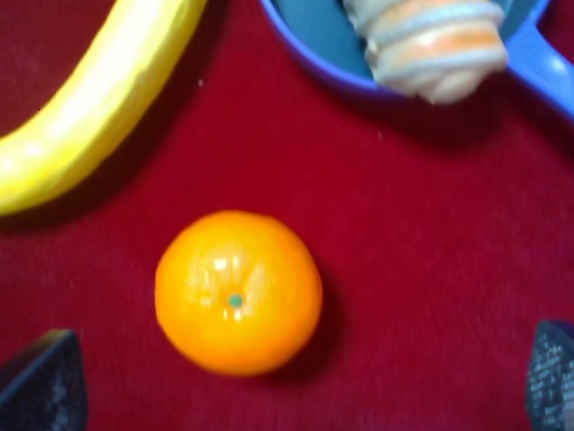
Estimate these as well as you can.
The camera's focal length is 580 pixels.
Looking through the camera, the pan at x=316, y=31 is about 29.9 centimeters away.
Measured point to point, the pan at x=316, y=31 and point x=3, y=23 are 15.6 centimeters apart.
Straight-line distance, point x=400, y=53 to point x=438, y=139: 7.7 centimeters.
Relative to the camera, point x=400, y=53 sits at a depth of 24.7 centimeters.
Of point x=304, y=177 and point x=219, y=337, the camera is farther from point x=304, y=177.
